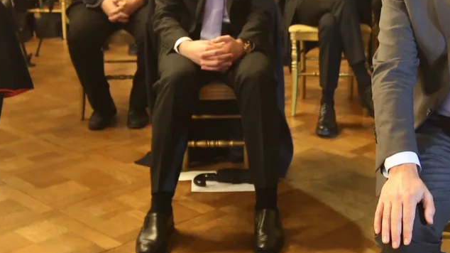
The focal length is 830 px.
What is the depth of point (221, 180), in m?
3.471
